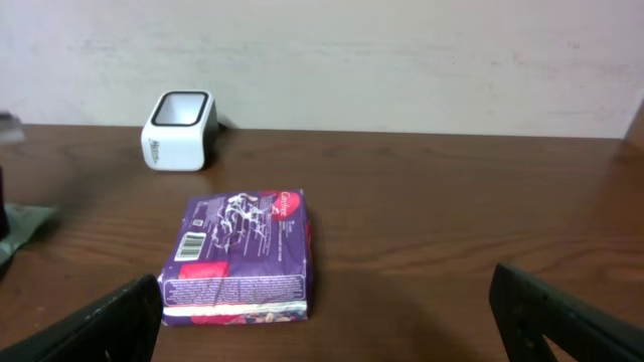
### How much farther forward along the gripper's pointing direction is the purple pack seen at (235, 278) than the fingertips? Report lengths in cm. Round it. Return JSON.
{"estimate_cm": 12}

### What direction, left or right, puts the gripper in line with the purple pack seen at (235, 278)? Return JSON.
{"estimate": "left"}

